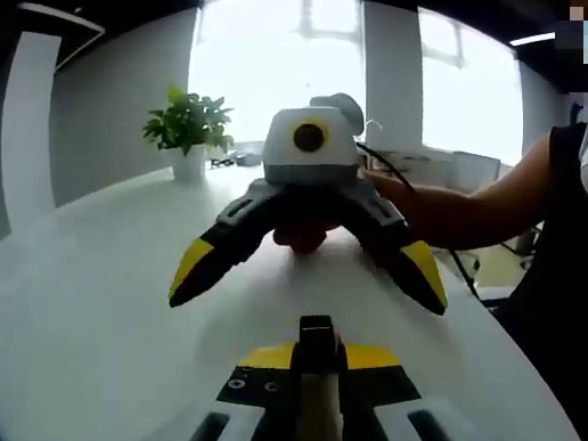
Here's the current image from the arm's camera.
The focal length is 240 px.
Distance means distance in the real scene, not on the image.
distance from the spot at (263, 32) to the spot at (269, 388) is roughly 104.5 inches
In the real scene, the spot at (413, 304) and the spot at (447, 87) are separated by 107.6 inches, point to point.
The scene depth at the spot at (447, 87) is 74.5 inches.
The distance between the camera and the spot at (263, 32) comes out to 73.2 inches.
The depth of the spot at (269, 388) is 2.7 inches.
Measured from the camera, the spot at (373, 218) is 6.7 inches away.
